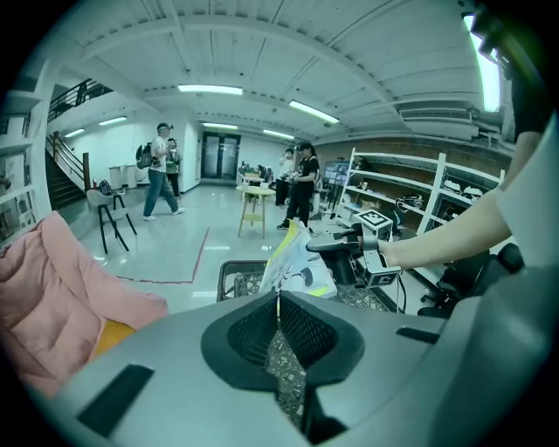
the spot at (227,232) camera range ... 82.8 in
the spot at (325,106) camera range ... 100.5 in
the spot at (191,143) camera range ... 157.0 in
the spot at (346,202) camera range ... 124.8 in
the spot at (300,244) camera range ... 12.8 in
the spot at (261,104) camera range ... 117.6 in
